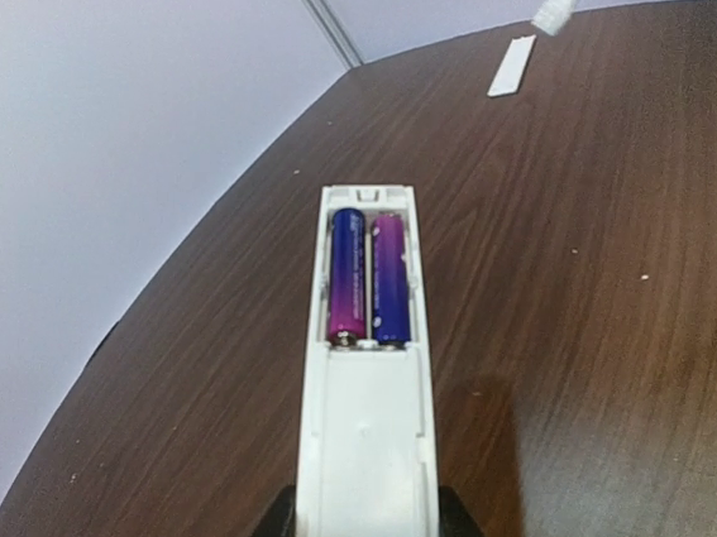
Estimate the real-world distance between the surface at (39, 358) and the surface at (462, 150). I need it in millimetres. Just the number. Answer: 573
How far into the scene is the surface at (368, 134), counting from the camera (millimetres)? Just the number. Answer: 460
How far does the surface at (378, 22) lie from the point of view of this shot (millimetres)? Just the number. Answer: 683
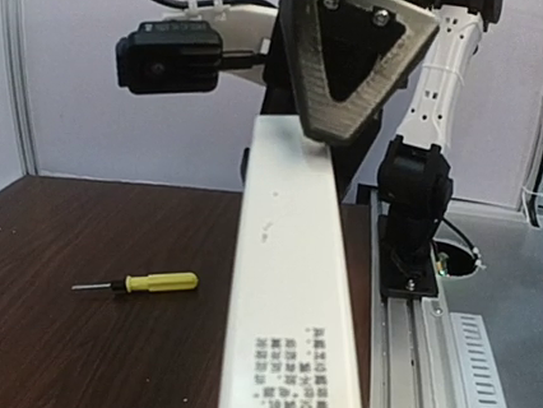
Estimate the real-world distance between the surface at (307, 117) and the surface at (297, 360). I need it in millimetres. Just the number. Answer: 78
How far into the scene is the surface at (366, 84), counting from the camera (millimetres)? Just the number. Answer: 142
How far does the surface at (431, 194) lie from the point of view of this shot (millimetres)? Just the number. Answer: 460
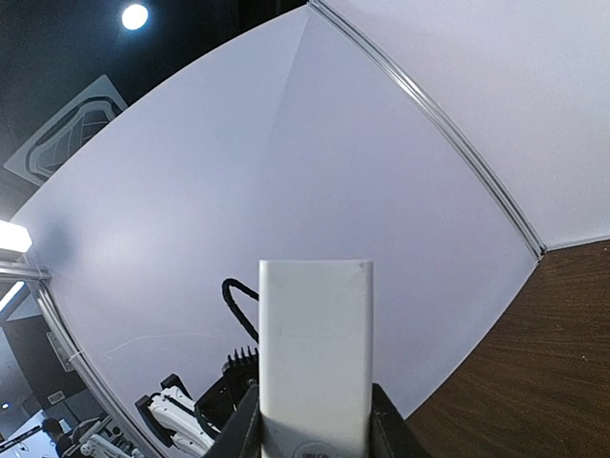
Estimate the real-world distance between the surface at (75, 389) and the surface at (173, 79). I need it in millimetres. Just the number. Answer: 801
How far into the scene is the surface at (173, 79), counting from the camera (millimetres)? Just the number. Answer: 693
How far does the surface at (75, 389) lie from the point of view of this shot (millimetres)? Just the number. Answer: 572
